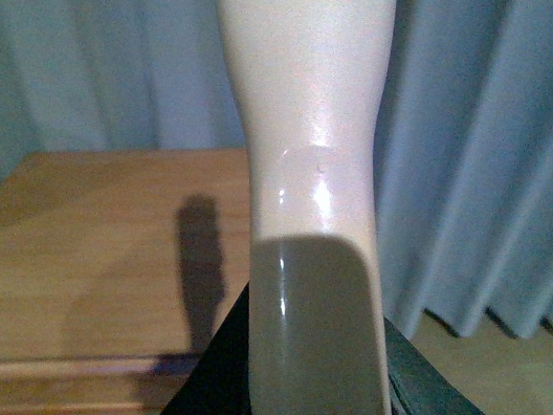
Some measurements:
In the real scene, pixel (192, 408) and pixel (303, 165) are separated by 4 centimetres, point to point.
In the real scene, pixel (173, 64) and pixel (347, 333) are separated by 64 centimetres, point to point.
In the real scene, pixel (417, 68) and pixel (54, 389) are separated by 59 centimetres, point to point.
